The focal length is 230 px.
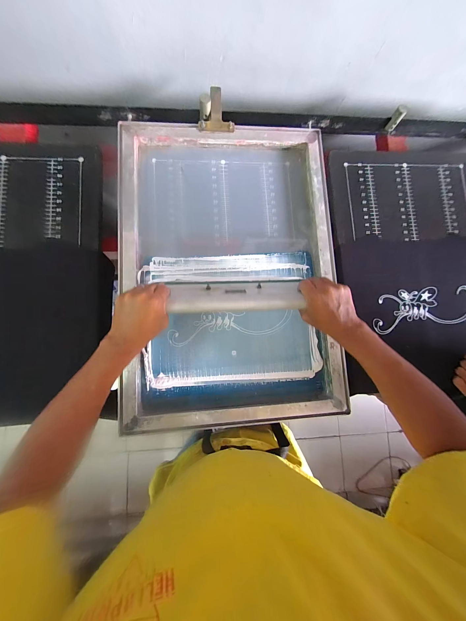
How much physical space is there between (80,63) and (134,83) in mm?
103

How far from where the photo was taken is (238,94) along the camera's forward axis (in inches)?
21.81

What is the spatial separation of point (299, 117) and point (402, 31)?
219 mm

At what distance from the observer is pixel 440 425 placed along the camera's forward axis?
1.093 ft

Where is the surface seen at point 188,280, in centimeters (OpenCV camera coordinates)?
(-9.7, -6.5, 49.2)

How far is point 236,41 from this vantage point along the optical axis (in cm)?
46.7

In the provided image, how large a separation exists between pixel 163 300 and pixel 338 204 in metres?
0.48

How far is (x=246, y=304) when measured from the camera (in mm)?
418

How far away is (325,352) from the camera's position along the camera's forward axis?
0.50 metres

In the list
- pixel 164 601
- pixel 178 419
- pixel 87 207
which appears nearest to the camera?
pixel 164 601

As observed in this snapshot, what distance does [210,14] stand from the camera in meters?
0.43

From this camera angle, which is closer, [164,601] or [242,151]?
[164,601]

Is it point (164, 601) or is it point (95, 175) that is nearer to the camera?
point (164, 601)

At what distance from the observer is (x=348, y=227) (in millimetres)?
553

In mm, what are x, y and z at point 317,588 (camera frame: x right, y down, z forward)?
(64, 210, 172)

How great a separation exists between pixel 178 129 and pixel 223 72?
164 millimetres

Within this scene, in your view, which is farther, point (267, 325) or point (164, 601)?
point (267, 325)

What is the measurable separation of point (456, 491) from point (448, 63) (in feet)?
2.68

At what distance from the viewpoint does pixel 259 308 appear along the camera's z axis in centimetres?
42.1

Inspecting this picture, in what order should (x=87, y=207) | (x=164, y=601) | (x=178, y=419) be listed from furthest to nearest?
(x=87, y=207) → (x=178, y=419) → (x=164, y=601)

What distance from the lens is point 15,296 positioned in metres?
0.46

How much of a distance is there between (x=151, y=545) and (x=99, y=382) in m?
0.20

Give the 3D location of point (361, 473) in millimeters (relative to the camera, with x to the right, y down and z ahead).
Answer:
(697, 884, 1235)
